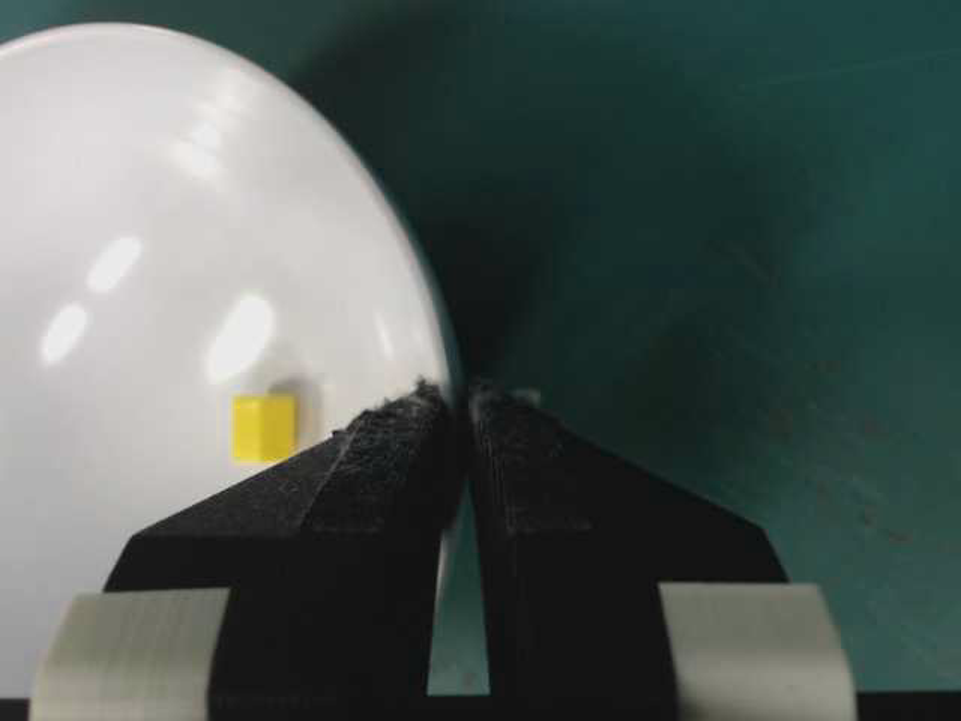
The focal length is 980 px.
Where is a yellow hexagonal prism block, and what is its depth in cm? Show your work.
Pixel: (262, 424)
Edge pixels: (231, 428), (296, 428)
Size in pixels = 296 - 231 = 65 px
True size ≈ 1.4 cm
Distance from the camera = focal length · true size / size in pixels = 980 · 1.4 / 65 = 21.1 cm
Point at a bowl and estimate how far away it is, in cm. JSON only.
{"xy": [135, 179], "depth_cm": 21.4}
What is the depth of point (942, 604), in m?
0.201
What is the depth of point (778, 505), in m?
0.212
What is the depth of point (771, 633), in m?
0.074
